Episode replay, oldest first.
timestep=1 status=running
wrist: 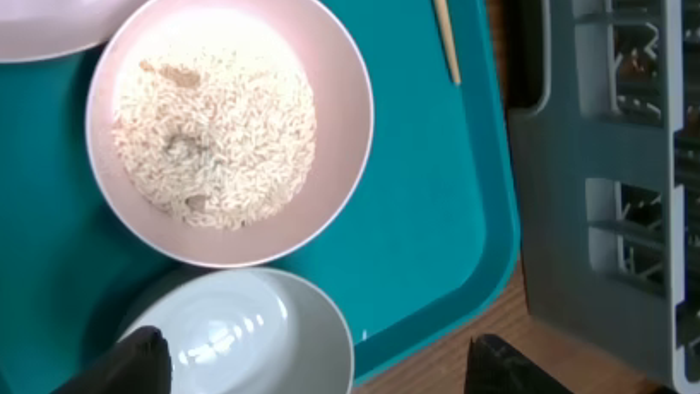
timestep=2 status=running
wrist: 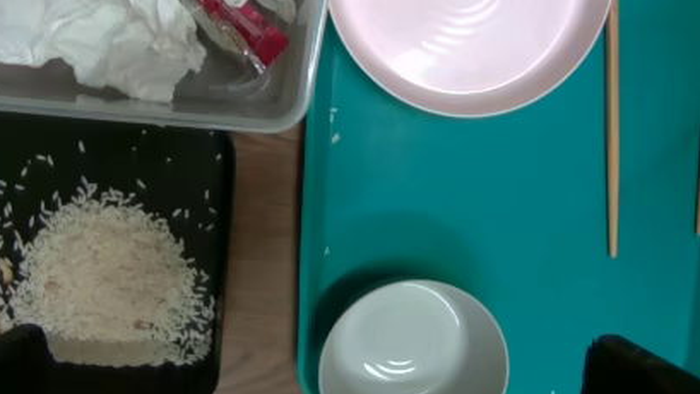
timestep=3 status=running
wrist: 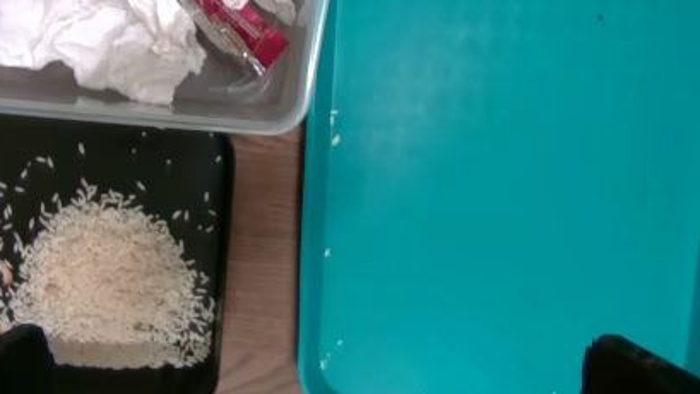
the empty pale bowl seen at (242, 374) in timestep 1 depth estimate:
12 inches
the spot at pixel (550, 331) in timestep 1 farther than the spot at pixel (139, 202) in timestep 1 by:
7 inches
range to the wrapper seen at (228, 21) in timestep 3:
12 inches
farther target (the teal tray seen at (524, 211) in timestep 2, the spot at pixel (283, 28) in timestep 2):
the teal tray seen at (524, 211) in timestep 2
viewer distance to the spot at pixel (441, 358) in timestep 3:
16 inches
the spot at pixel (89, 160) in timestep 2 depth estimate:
14 inches
